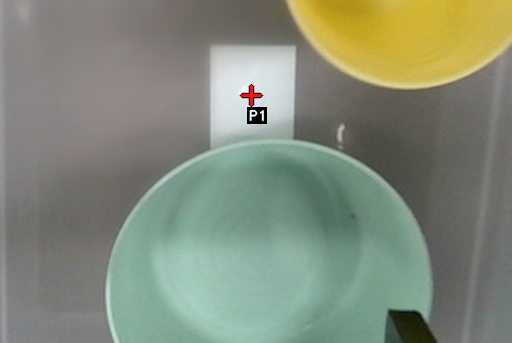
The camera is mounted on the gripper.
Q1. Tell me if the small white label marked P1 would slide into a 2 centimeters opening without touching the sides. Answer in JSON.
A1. {"result": false}

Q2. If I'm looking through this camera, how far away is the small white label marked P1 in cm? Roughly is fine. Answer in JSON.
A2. {"result_cm": 29}

